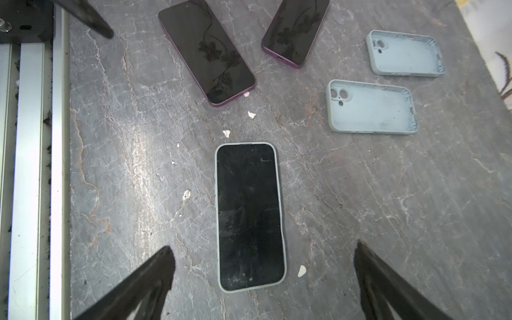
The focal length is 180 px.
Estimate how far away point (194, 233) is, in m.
0.201
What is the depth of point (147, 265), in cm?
7.6
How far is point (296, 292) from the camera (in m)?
0.207
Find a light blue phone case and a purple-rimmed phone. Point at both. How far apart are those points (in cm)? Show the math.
Light blue phone case: at (402, 54), depth ≈ 32.3 cm
Purple-rimmed phone: at (288, 38), depth ≈ 27.6 cm
Gap across the image ≈ 21.0 cm
Depth gap = 32.3 - 27.6 = 4.7 cm
Distance = √(gap across the image² + depth gap²) = √(21.0² + 4.7²) = 21.5 cm
